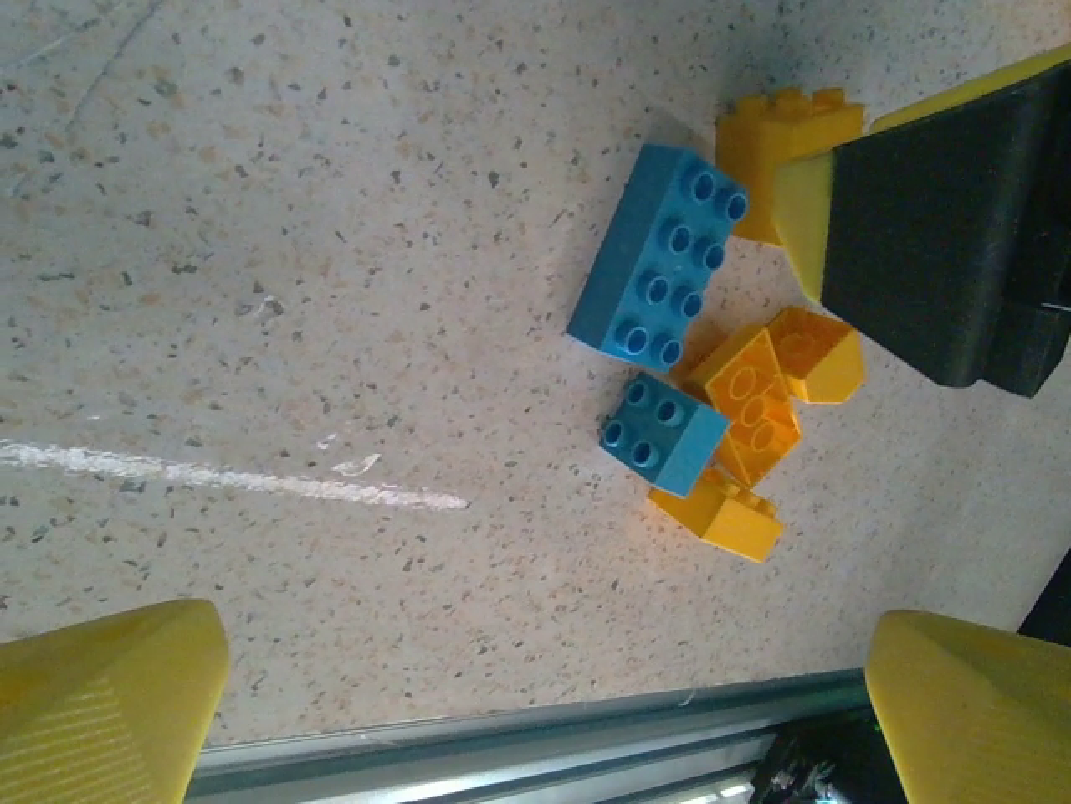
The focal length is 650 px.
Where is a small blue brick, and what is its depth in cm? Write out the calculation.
Location: (663, 434)
Endpoints: (618, 412), (709, 461)
Size in pixels = sqrt((709 - 618)^2 + (461 - 412)^2) = 103 px
Actual size ≈ 3.6 cm
Depth = focal length * actual size / size in pixels = 650 * 3.6 / 103 = 22.7 cm
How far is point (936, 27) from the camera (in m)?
0.247
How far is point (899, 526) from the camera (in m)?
0.403
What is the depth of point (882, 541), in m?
0.400
